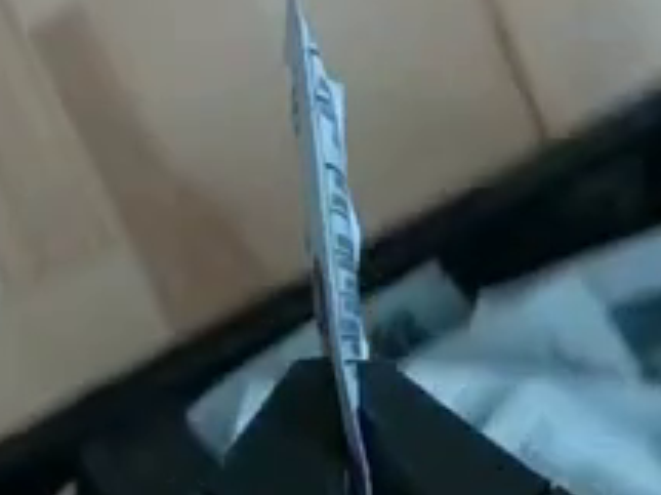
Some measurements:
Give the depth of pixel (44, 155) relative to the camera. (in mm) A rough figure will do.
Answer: ~196mm
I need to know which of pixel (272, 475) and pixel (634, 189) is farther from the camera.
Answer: Pixel (634, 189)
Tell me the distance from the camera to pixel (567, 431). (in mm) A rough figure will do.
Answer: ~165mm
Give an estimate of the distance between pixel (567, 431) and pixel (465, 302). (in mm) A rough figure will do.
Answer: ~37mm
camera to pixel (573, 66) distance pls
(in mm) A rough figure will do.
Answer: ~194mm
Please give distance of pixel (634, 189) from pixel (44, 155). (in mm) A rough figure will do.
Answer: ~114mm
